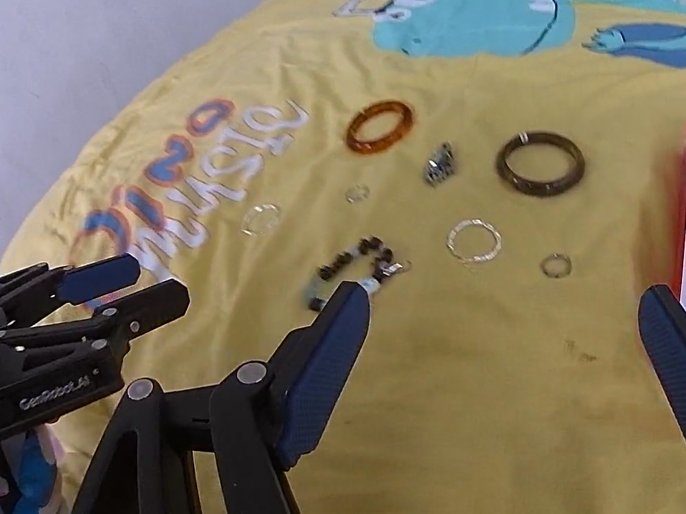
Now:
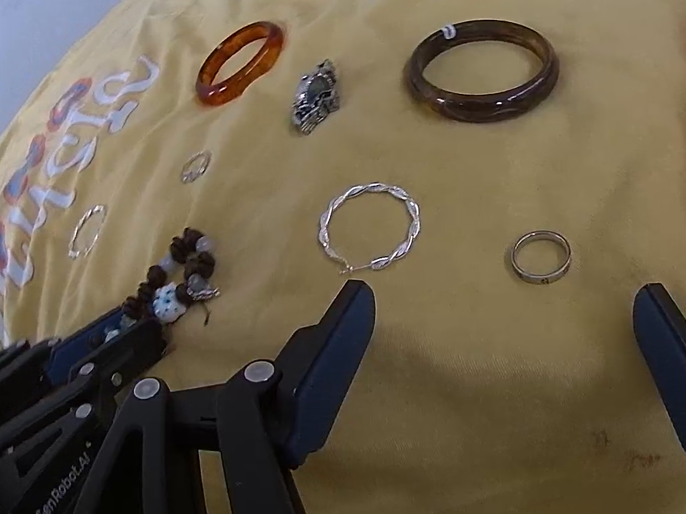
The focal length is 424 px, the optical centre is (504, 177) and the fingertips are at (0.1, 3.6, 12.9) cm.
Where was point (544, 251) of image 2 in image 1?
[559, 264]
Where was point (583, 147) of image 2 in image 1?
[587, 215]
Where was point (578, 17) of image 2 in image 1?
[601, 136]
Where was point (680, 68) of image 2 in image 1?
[649, 176]
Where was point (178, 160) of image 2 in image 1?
[342, 187]
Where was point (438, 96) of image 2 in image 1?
[514, 177]
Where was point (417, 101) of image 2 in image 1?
[502, 178]
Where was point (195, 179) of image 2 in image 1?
[358, 202]
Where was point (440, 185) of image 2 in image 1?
[512, 226]
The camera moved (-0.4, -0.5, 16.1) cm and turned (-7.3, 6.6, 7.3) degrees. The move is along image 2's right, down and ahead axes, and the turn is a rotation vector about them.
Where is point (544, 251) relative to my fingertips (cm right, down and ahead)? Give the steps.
Same point in image 1: (559, 264)
Lens distortion: small
With the camera's turn undone = (559, 264) rotated by (7.3, -6.6, -7.3) degrees = (516, 204)
Shift in y = 204 − 251 = -47 px
Pixels from centre = 204 − 177 = 27 px
Depth = (focal length × move down − pixels from centre × move ahead) ÷ shift = (424 × (-0.5) − 27 × 16.1) ÷ (-47) = (-212 − 434.7) ÷ (-47) = -646.7 ÷ (-47) = 13.8 cm
Right of the camera = (x − centre x) × depth ÷ focal length = (544 − 504) × 13.8 ÷ 424 = 1.3 cm
Down from the camera = (y − centre y) × depth ÷ focal length = (251 − 177) × 13.8 ÷ 424 = 2.4 cm
Offset = (right, down, depth) − fingertips = (1.3, 2.4, 13.8) − (0.1, 3.6, 12.9) = (1.2, -1.2, 0.9) cm
Would the fingertips close on that exact spot? maybe
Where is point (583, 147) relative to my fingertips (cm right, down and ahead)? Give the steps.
Same point in image 1: (587, 215)
Lens distortion: small
With the camera's turn undone = (587, 215) rotated by (7.3, -6.6, -7.3) degrees = (538, 153)
Shift in x = 538 − 583 = -45 px
Pixels from centre = 538 − 504 = 34 px
Depth = (focal length × move right − pixels from centre × move ahead) ÷ shift = (424 × (-0.4) − 34 × 16.1) ÷ (-45) = (-169.6 − 547.4) ÷ (-45) = -717 ÷ (-45) = 15.9 cm
Right of the camera = (x − centre x) × depth ÷ focal length = (583 − 504) × 15.9 ÷ 424 = 3.0 cm
Down from the camera = (y − centre y) × depth ÷ focal length = (147 − 177) × 15.9 ÷ 424 = -1.1 cm
Offset = (right, down, depth) − fingertips = (3.0, -1.1, 15.9) − (0.1, 3.6, 12.9) = (2.9, -4.7, 3.0) cm
Would the fingertips close on that exact spot? no
